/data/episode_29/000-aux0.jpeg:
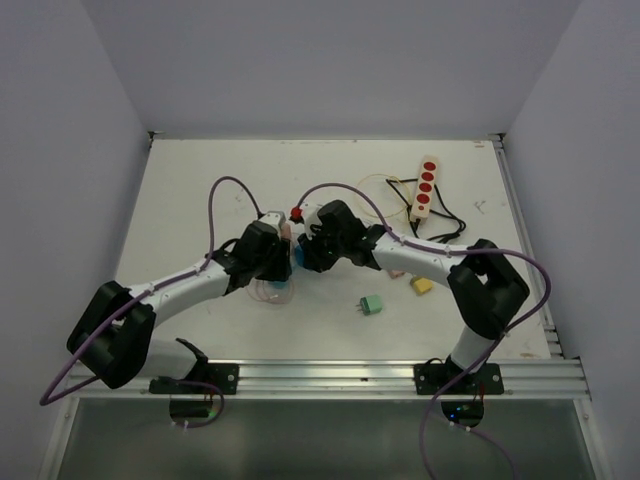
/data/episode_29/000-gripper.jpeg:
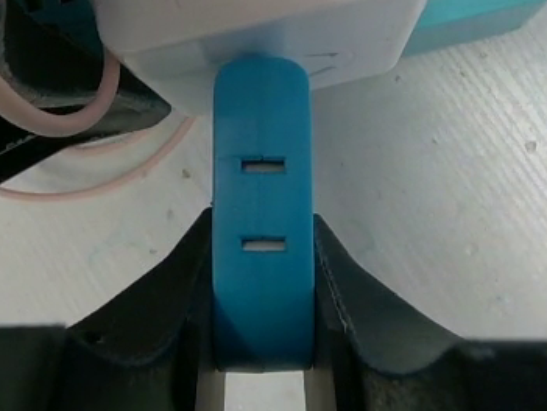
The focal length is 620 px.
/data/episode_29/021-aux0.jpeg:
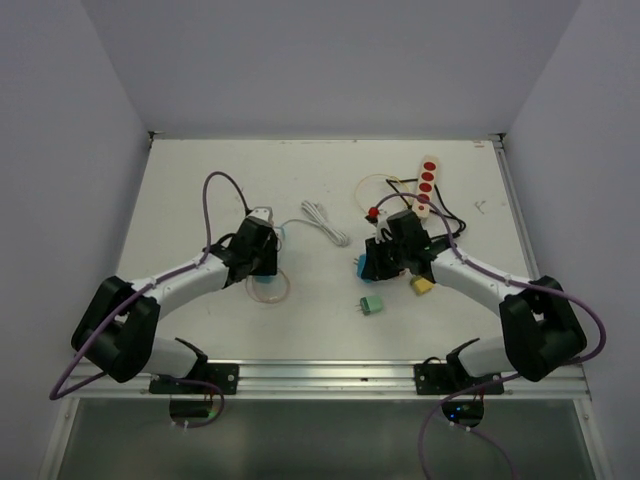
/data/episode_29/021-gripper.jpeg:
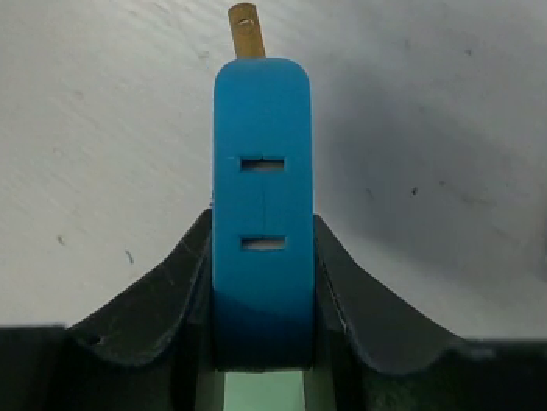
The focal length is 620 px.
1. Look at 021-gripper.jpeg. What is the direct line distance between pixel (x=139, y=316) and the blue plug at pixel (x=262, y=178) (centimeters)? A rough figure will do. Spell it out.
Three centimetres.
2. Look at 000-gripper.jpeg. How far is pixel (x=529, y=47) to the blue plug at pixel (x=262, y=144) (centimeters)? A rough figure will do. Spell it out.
Thirteen centimetres.
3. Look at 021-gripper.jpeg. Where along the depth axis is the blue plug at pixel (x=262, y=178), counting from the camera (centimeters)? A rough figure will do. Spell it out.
Ten centimetres.
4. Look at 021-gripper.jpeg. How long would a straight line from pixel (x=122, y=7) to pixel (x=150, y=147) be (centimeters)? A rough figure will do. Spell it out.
Five centimetres.
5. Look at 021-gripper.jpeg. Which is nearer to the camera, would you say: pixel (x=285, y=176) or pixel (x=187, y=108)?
Pixel (x=285, y=176).
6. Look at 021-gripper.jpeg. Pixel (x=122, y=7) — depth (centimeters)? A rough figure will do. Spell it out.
Nineteen centimetres.
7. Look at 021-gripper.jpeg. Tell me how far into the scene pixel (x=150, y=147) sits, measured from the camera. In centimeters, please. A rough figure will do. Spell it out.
Twenty-one centimetres.
